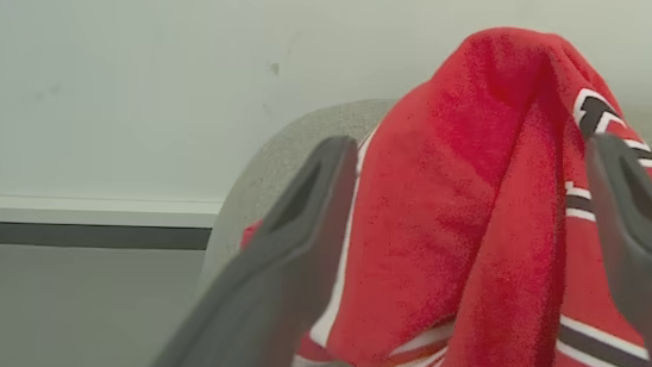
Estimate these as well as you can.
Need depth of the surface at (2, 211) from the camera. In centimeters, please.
Approx. 65.4 centimeters.

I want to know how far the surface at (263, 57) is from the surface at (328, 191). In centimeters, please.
Approx. 42.1 centimeters.

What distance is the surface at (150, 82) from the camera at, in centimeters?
Approx. 53.8 centimeters.

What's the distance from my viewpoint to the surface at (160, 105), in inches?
Approx. 21.9 inches.

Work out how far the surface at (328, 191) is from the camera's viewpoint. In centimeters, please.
Approx. 9.9 centimeters.

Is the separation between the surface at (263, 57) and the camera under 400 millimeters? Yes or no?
No.

